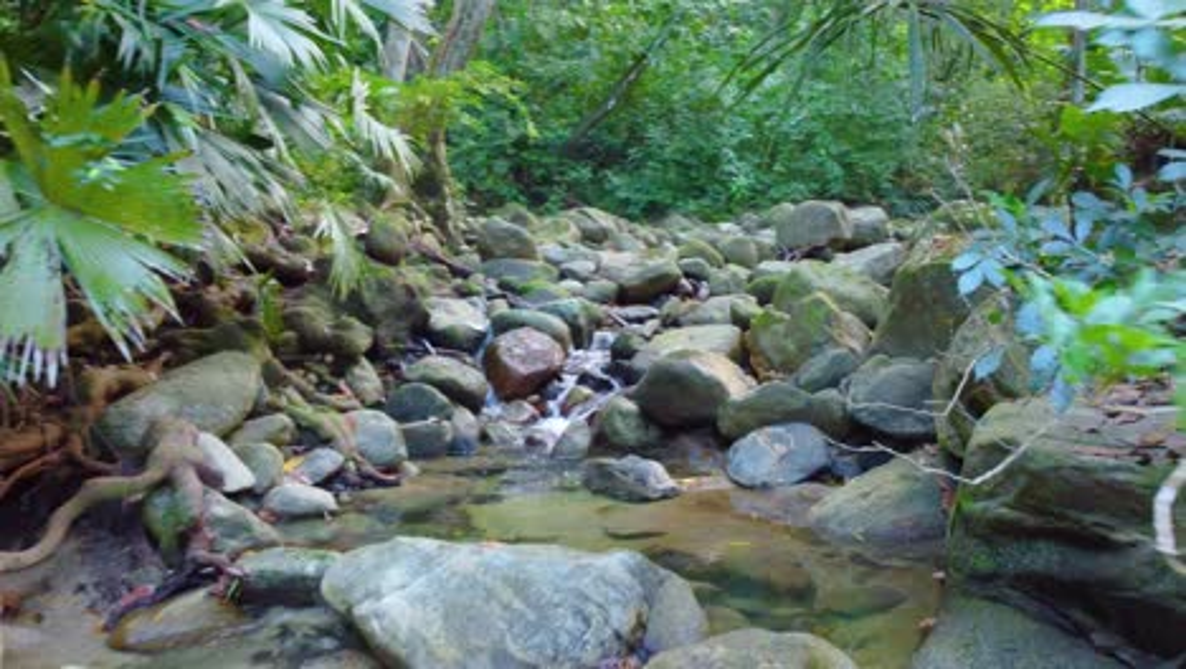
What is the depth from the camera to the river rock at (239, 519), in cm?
420.3
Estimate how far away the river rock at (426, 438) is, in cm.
616.6
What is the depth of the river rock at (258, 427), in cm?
531.2
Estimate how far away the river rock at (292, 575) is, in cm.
377.7
